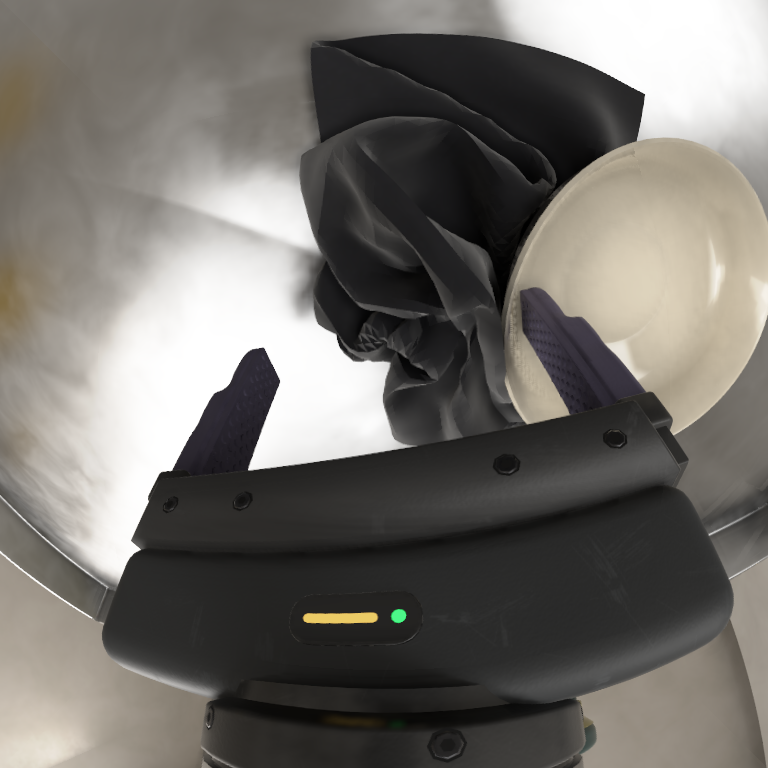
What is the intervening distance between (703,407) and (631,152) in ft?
0.461

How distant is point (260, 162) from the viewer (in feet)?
0.428

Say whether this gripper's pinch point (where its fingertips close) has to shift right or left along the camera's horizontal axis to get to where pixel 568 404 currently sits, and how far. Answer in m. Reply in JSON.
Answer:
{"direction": "right", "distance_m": 0.055}

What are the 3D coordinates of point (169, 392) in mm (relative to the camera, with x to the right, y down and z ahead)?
(-138, 5, 207)

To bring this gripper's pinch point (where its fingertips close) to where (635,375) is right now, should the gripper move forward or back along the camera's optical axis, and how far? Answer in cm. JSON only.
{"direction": "forward", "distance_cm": 2.1}

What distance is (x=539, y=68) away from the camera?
3.87 inches

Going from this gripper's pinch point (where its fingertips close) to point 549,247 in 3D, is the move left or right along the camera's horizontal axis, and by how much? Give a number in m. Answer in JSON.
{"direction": "right", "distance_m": 0.068}

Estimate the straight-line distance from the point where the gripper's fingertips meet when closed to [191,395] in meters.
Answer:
0.140

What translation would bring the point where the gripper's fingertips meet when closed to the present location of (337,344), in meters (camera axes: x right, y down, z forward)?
(-0.027, -0.001, 0.034)

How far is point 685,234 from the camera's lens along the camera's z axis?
12.5 cm

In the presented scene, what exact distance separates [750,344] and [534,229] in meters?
0.144

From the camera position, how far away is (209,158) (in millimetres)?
127

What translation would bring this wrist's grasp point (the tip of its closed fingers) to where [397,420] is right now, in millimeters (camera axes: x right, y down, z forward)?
(4, 39, 35)

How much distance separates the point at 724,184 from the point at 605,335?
102 millimetres

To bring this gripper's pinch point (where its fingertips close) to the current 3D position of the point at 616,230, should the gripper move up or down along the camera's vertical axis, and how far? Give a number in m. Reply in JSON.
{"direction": "up", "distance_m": 0.052}

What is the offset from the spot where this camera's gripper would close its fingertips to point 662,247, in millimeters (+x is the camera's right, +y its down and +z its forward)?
(136, -48, -16)

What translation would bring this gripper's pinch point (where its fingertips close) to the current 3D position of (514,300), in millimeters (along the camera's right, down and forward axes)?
(52, -15, -7)

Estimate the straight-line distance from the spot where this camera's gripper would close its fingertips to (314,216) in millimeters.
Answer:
58

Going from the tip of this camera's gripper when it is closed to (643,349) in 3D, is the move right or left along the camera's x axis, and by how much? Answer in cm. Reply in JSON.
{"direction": "right", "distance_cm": 14.1}

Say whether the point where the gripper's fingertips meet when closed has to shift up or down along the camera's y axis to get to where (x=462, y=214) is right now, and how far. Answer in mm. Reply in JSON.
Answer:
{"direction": "up", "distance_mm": 46}
